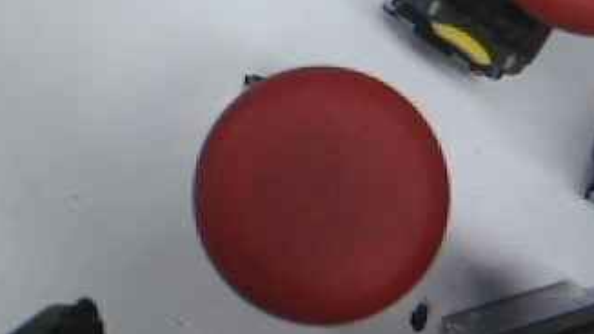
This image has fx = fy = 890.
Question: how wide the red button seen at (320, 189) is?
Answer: approximately 38 millimeters

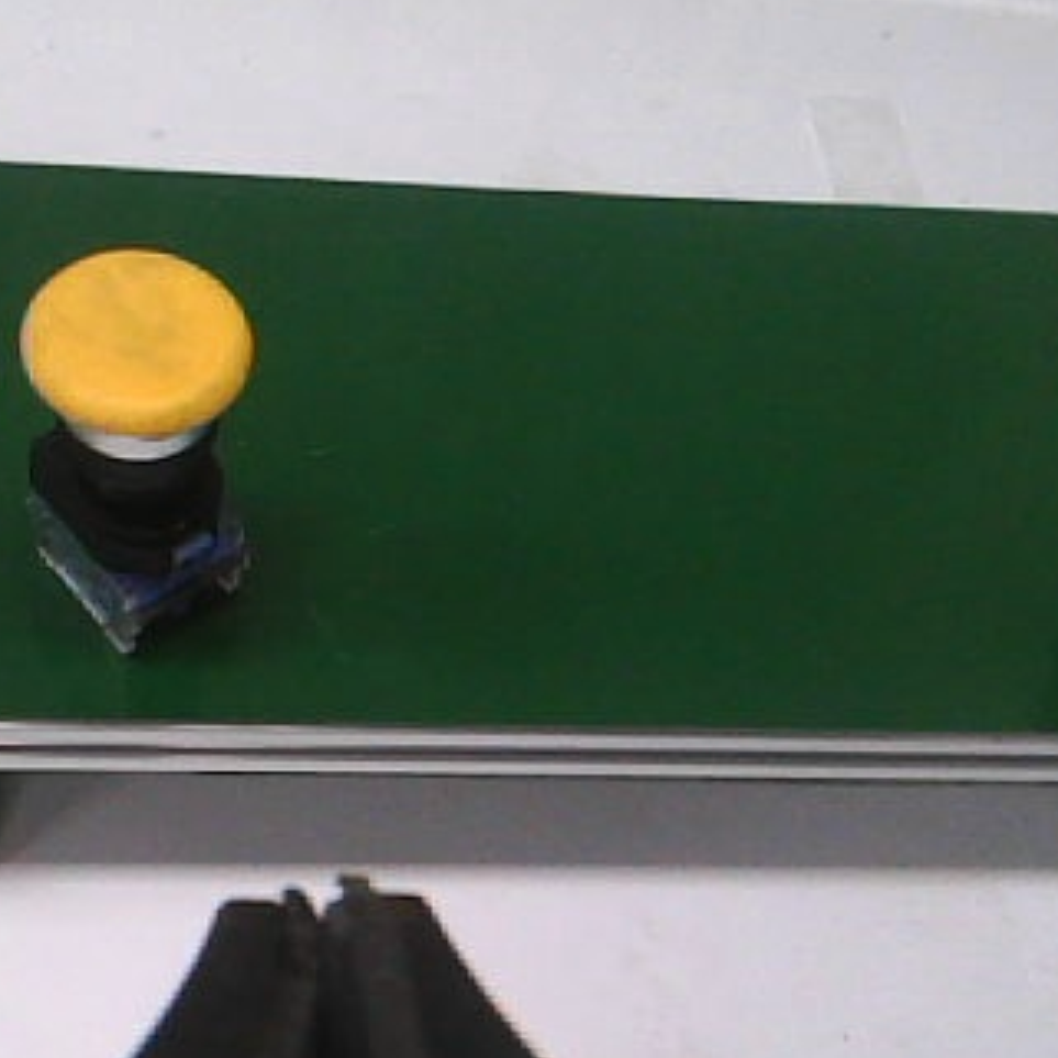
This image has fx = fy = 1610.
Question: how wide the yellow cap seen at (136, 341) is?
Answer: approximately 38 millimeters

